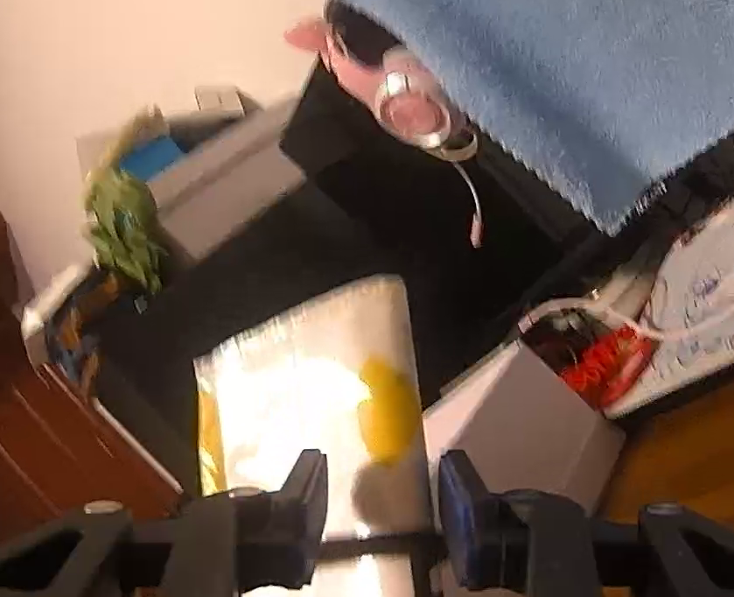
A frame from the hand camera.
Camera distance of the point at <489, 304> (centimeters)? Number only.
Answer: 73.0
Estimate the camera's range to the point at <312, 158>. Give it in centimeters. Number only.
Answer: 78.5
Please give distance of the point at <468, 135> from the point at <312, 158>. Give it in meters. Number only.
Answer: 0.249
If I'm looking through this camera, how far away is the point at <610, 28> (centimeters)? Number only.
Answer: 46.4
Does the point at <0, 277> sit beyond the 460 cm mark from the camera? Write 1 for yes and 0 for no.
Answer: 0
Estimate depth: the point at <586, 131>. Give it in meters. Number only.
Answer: 0.521
